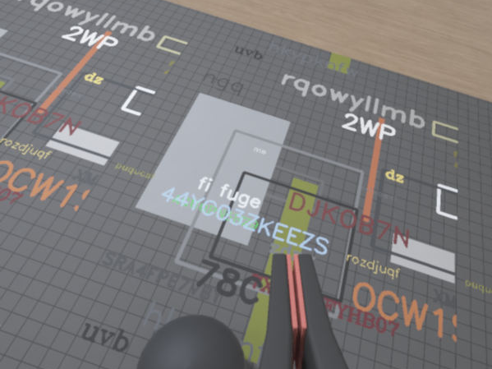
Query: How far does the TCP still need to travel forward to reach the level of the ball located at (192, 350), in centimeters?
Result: about 2.6 centimeters
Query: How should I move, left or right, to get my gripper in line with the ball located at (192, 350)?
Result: left
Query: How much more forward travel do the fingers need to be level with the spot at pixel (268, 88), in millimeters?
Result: about 256 millimeters
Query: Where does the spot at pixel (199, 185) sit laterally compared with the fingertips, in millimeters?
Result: 58 millimeters to the left
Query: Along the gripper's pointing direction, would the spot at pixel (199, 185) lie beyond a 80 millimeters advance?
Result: yes
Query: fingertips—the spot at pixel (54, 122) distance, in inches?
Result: about 10.3 inches
